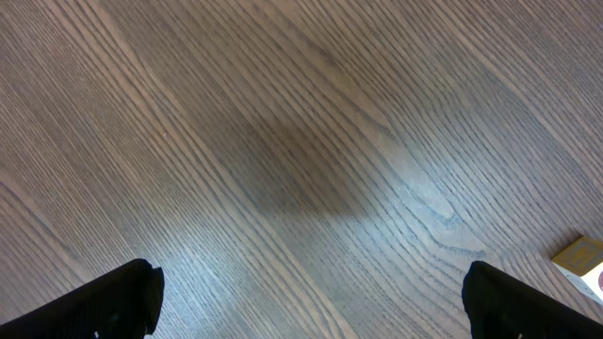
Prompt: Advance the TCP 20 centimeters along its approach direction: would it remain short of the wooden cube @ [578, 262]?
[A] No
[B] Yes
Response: [A]

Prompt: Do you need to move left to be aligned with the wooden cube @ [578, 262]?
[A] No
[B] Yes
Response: [A]

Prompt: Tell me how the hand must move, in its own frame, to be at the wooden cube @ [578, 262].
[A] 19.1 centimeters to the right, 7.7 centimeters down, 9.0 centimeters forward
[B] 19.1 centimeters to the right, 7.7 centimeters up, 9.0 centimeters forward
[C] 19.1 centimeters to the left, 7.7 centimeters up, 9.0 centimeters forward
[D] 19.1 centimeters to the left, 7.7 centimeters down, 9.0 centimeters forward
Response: [A]

